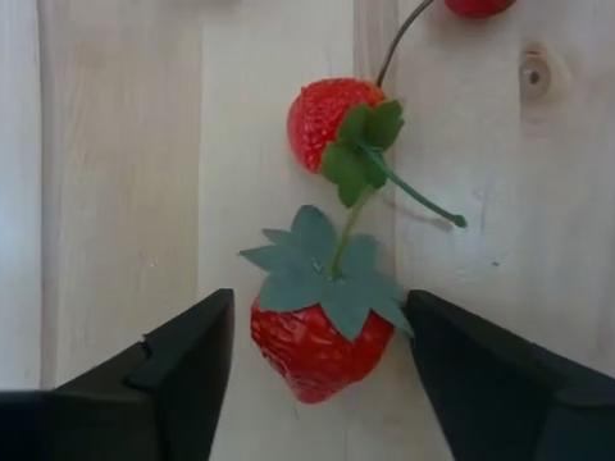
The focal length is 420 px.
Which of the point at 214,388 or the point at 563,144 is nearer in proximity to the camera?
the point at 214,388

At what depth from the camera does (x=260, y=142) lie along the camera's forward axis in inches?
4.67

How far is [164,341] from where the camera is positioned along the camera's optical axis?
0.073 m

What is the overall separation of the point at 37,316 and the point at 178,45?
93mm

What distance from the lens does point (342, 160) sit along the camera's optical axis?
10.0 centimetres

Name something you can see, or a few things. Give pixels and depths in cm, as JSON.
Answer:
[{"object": "red strawberry", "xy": [318, 339], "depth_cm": 8.5}]

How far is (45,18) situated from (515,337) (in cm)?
15.6

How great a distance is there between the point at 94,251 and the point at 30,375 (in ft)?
0.141

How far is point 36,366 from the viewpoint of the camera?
120 mm

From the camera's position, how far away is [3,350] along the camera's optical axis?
121 millimetres

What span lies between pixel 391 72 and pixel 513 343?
7.7 cm

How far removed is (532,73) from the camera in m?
0.114

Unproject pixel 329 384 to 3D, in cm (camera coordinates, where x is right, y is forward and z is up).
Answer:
(0.5, 8.9, -3.3)

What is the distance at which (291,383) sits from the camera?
0.093 metres

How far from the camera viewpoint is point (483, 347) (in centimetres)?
7.4

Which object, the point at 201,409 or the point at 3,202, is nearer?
the point at 201,409

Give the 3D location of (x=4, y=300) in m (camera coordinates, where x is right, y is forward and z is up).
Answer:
(-0.094, 0.122, -0.022)

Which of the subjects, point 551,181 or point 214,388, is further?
point 551,181
